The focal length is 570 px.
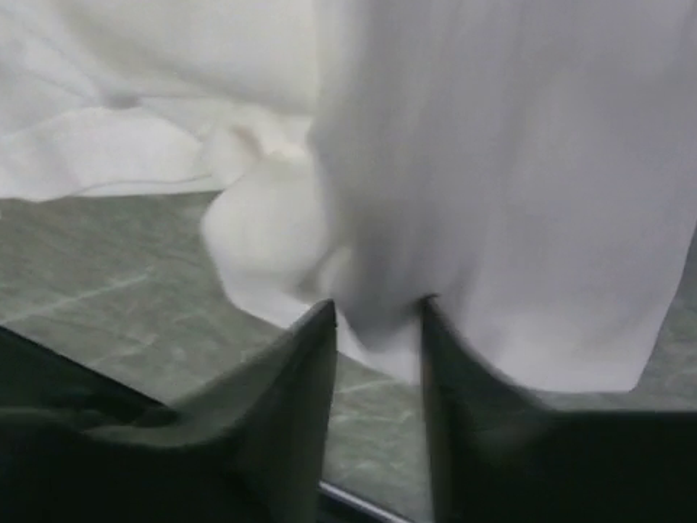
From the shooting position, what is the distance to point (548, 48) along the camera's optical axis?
0.123m

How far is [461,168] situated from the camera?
143mm

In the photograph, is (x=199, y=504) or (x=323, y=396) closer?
(x=199, y=504)

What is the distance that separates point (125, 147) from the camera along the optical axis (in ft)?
0.569

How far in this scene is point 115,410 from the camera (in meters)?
0.297

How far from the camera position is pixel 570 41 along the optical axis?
0.121 metres

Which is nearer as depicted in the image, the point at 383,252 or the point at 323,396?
the point at 323,396

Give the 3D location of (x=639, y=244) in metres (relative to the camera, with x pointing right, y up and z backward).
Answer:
(0.084, 0.005, -0.158)

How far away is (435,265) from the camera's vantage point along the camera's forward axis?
0.509 ft

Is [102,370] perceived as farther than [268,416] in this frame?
Yes

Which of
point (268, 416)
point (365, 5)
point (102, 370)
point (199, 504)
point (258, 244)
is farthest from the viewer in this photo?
point (102, 370)

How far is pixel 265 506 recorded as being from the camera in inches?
2.90

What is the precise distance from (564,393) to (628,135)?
5.03 inches

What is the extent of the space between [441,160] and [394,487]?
234mm

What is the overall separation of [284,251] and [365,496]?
22.1cm

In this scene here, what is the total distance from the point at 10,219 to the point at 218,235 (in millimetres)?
88

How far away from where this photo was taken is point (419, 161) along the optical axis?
0.140m

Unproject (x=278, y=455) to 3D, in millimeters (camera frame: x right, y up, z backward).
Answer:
(-9, -27, -80)

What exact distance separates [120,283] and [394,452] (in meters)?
0.155

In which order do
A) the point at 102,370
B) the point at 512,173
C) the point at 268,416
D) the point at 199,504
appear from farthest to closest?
the point at 102,370 > the point at 512,173 > the point at 268,416 > the point at 199,504

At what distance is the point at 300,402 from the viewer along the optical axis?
0.312 ft

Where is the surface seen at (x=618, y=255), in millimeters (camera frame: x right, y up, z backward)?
(79, 2, -161)

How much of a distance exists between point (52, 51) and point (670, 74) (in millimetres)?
151
